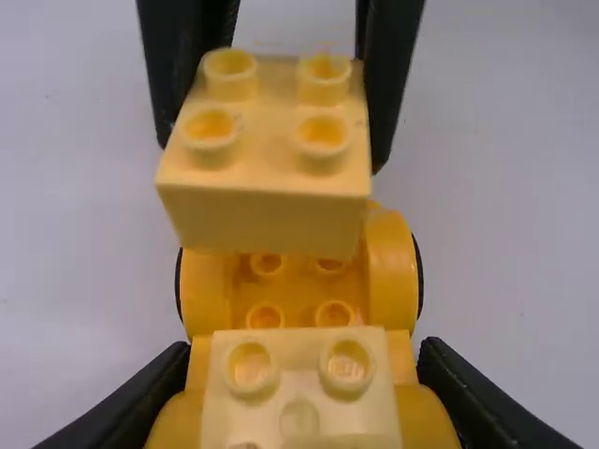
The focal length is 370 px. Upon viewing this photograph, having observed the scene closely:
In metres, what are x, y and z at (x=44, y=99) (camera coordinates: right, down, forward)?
(-0.130, -0.064, 0.179)

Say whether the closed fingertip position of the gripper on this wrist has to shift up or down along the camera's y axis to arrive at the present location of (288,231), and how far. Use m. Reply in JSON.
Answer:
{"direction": "up", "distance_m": 0.034}

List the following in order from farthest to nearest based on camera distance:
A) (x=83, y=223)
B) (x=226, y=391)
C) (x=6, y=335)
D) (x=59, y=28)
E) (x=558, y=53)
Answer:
(x=59, y=28)
(x=558, y=53)
(x=83, y=223)
(x=6, y=335)
(x=226, y=391)

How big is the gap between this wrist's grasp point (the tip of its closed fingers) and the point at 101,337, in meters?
0.07

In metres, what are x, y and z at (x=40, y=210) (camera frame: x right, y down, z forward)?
(-0.102, -0.007, 0.138)

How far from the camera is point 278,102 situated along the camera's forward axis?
0.217ft

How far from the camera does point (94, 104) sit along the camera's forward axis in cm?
17.6

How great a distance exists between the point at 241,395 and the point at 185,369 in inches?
1.05

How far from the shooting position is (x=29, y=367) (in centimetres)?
10.5

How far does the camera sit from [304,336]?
69mm

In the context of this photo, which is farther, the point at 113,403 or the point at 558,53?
the point at 558,53

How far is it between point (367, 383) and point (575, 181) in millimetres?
131

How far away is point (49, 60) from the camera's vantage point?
200 millimetres

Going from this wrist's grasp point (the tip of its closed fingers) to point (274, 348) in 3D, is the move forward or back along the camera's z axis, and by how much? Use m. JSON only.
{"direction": "back", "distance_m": 0.028}

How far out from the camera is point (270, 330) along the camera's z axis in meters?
0.07

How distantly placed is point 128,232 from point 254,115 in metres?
0.09

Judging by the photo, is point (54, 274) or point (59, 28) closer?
point (54, 274)

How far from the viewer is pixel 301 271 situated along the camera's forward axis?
0.09m

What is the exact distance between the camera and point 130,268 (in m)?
0.12

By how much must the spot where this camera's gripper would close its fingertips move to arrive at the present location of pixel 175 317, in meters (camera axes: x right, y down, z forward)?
(-0.041, -0.007, 0.018)

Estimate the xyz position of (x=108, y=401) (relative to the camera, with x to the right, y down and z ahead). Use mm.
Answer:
(-35, 31, 64)

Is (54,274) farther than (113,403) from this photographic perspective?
Yes

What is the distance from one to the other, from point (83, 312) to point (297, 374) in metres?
0.09

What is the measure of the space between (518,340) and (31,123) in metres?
0.22

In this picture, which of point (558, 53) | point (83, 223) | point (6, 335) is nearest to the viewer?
point (6, 335)

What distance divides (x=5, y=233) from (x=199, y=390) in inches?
4.50

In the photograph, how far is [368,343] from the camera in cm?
6.7
